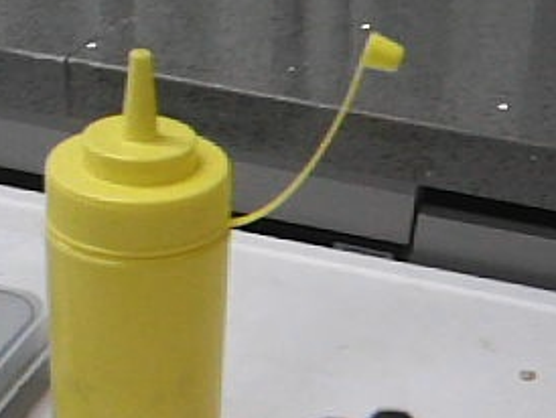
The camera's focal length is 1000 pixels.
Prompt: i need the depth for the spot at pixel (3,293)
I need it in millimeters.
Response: 502 mm

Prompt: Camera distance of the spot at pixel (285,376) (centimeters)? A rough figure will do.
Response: 51 cm

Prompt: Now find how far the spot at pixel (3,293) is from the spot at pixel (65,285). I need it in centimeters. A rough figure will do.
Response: 17 cm

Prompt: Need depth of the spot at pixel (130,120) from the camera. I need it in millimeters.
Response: 336 mm

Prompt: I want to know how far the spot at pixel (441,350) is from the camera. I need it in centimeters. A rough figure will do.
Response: 54 cm

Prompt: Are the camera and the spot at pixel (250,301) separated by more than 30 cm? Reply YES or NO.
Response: YES

